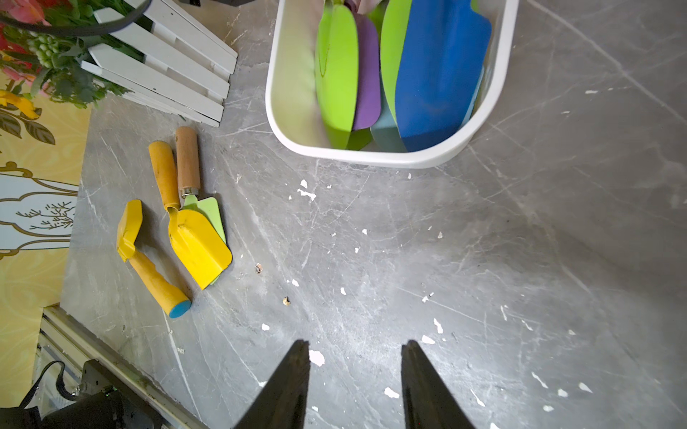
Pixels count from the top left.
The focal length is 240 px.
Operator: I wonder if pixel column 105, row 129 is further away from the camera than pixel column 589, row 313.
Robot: Yes.
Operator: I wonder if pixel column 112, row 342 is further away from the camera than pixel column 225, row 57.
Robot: Yes.
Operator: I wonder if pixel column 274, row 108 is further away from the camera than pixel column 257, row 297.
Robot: No.
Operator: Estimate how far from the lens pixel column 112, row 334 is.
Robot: 0.385 metres.
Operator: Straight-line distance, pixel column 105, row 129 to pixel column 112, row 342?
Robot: 0.340 metres.
